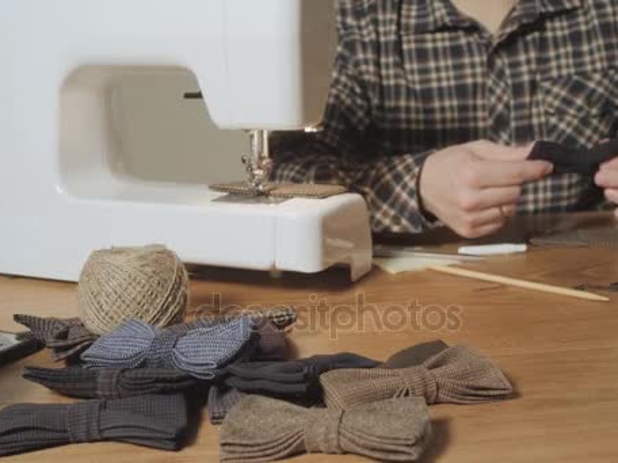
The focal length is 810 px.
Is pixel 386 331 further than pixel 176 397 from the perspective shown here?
Yes

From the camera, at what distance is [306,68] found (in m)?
0.89

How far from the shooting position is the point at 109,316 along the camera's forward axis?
73 centimetres

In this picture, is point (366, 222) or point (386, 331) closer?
point (386, 331)

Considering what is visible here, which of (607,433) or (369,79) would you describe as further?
(369,79)

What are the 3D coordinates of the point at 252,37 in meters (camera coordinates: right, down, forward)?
(-0.06, -0.21, 0.88)

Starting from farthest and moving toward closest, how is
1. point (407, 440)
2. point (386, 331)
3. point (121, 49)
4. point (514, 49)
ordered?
1. point (514, 49)
2. point (121, 49)
3. point (386, 331)
4. point (407, 440)

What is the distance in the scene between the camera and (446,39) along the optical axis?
159 centimetres

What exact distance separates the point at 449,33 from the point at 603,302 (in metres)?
0.86

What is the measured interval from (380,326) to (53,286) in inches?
17.5

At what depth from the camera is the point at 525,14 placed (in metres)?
1.54

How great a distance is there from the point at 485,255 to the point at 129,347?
602 mm

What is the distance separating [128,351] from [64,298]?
353 mm

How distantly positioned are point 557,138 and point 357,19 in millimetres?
460

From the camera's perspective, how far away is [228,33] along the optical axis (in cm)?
89

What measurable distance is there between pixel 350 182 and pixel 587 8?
1.99ft

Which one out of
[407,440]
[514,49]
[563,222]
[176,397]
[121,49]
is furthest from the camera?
[514,49]

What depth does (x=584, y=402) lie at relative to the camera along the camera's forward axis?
2.01 ft

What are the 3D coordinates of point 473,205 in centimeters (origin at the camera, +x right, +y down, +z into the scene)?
(23, -4, 115)

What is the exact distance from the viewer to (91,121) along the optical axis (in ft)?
3.49

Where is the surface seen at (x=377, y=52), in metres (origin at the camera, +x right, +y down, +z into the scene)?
(0.14, -0.36, 1.61)

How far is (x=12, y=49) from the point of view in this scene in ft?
3.27

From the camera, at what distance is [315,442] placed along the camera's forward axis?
1.78ft
